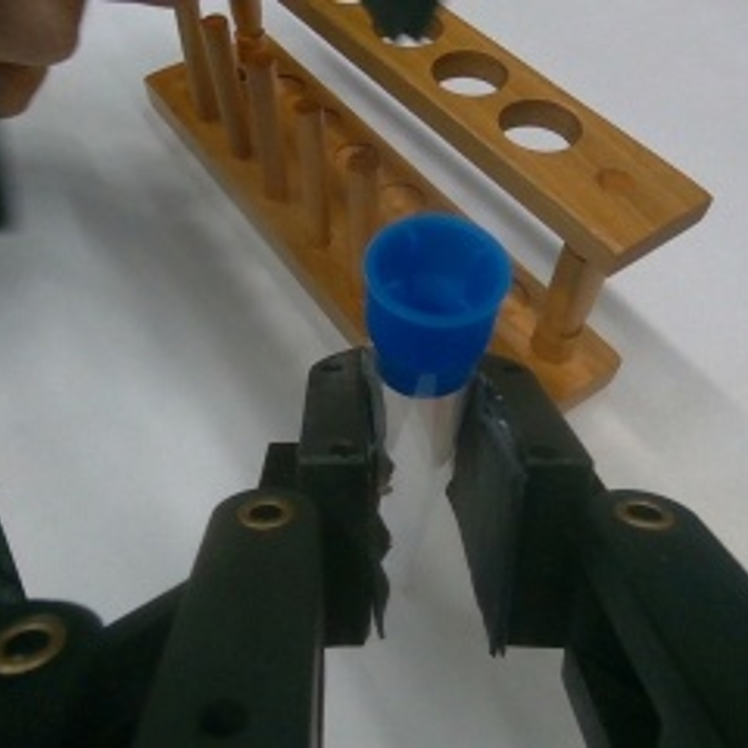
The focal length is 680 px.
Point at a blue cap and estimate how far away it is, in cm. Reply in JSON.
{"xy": [434, 316], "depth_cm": 6.3}
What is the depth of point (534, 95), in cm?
19.1
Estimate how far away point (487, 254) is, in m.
0.07
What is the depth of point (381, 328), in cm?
6.7
